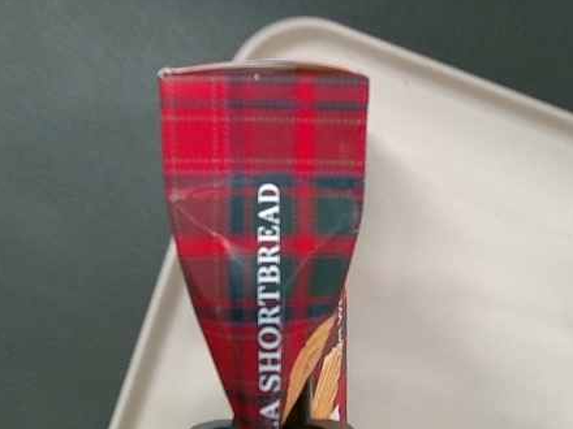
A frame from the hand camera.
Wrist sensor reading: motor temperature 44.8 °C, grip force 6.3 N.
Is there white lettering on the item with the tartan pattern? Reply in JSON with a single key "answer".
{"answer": "yes"}
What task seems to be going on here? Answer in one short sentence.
The gripper seems to be picking up a shortbread package from a tray or placing it there.
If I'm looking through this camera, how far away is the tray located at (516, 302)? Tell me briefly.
Depth: 22.7 cm.
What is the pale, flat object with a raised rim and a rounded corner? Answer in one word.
Tray
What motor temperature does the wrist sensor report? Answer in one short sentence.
The motor temperature is 44.8 °C.
